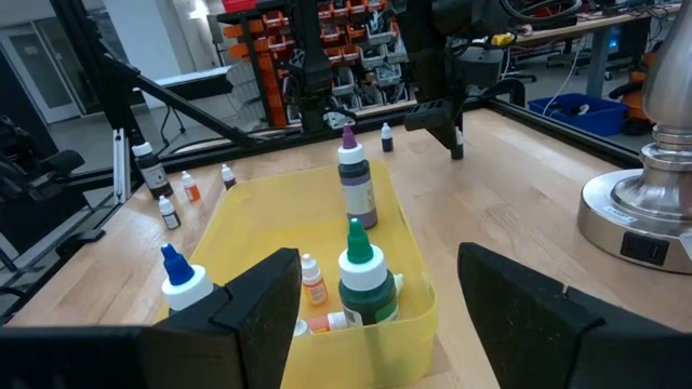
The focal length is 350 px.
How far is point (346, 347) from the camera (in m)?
0.21
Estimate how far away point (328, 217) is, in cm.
44.3
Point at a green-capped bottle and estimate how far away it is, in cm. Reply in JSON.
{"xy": [366, 284], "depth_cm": 19.7}
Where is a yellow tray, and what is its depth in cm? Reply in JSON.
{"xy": [282, 211], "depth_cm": 43.7}
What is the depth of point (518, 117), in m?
0.62
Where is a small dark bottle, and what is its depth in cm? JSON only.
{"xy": [147, 161], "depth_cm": 56.0}
